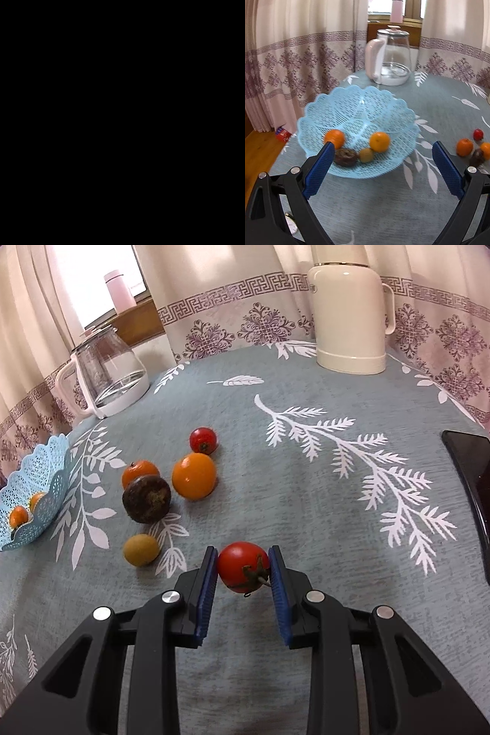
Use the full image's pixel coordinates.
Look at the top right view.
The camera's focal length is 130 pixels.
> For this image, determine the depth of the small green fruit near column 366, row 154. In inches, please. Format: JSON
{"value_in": 8.1}
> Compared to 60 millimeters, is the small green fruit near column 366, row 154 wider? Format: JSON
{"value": false}
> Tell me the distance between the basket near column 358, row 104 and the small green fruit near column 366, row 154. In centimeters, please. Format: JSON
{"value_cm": 13.7}
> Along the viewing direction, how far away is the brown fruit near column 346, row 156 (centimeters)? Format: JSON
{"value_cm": 19.0}
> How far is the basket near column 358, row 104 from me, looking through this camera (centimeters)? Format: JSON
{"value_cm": 30.8}
